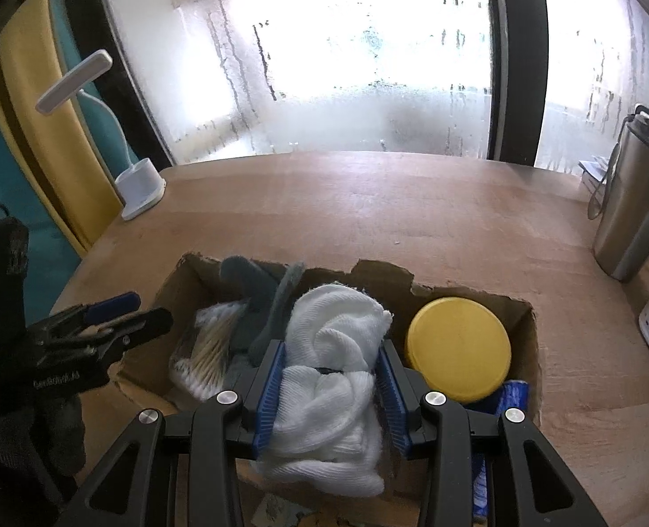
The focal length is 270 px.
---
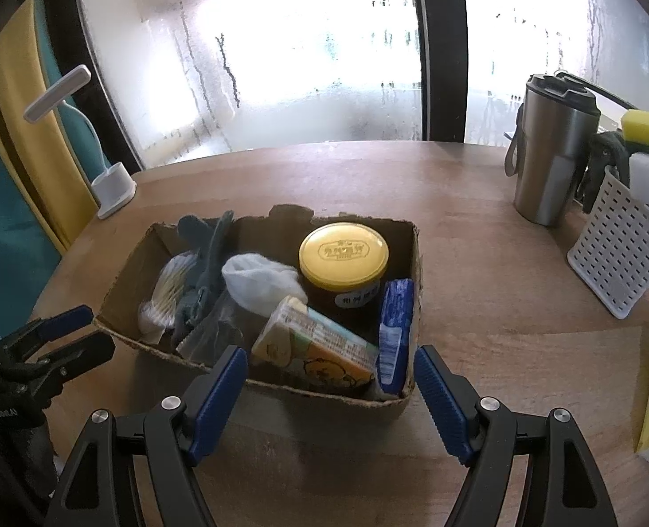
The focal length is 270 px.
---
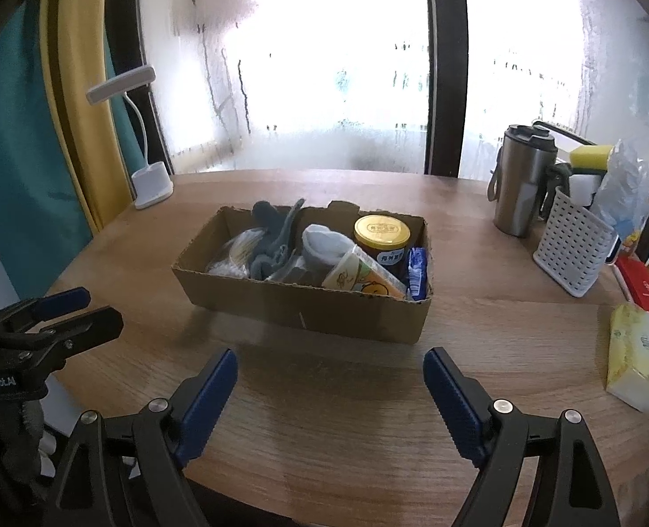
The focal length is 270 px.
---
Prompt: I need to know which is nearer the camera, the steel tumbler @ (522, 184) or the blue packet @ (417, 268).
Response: the blue packet

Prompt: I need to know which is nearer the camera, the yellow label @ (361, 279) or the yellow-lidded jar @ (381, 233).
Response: the yellow label

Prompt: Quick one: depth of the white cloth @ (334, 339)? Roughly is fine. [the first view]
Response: 4 in

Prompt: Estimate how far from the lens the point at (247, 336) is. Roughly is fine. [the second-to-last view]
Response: 7 in

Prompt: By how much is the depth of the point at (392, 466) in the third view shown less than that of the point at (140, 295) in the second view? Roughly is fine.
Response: 3 in

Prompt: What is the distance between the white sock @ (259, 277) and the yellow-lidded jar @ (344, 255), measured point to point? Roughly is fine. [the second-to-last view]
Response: 2 in

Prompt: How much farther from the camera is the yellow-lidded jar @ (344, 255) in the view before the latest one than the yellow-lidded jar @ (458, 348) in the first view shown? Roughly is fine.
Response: 2 in

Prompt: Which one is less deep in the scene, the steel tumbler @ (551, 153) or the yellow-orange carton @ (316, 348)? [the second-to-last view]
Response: the yellow-orange carton

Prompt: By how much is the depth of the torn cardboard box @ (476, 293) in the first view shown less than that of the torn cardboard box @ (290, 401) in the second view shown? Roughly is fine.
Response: 2 in

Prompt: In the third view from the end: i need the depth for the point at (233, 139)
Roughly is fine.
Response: 21 in

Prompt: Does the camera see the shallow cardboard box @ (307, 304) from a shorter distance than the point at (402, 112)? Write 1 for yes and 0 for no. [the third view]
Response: 1

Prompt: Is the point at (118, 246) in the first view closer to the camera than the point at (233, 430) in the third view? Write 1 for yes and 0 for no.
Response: 0

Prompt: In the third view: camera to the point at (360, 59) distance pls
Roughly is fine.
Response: 18 in

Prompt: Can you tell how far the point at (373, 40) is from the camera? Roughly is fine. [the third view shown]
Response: 17 in

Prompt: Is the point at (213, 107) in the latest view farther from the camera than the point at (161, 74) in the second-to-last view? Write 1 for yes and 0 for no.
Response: 1

